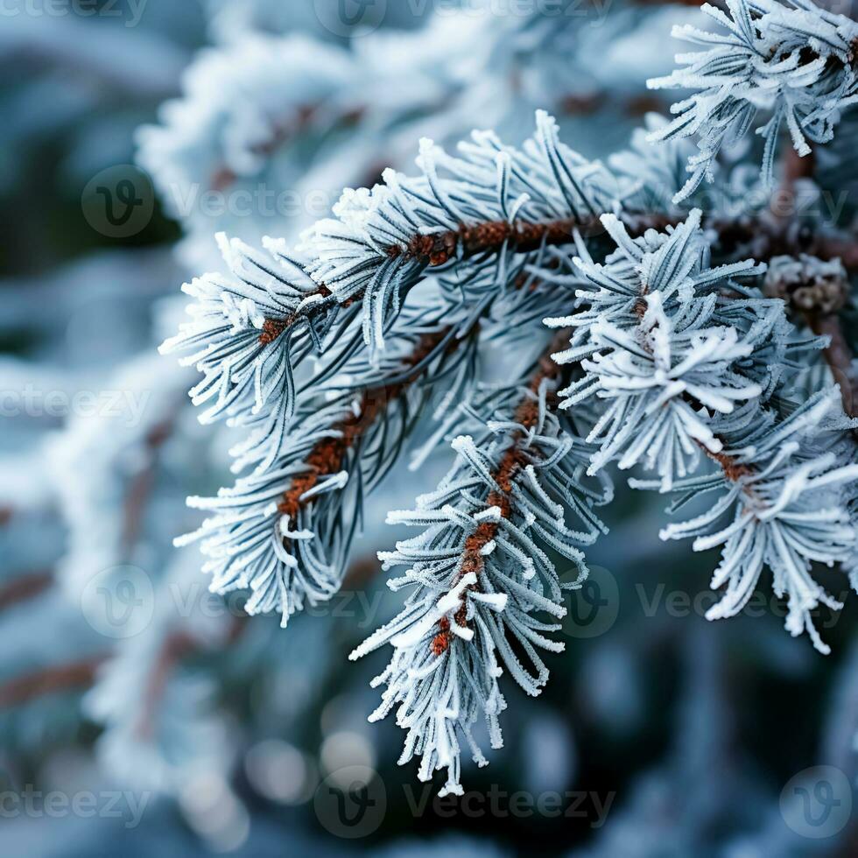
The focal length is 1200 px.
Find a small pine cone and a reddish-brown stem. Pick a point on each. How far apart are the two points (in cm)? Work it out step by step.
Small pine cone: at (808, 284), depth ≈ 28.2 cm
Reddish-brown stem: at (503, 483), depth ≈ 25.6 cm
Offset across the image ≈ 8.6 cm
Depth offset = 28.2 − 25.6 = 2.6 cm
Distance = √(offset across the image² + depth offset²) = √(8.6² + 2.6²) = 9.0 cm
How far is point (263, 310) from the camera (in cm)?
24.1
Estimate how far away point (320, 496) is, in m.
0.277
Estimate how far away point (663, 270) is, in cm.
24.3
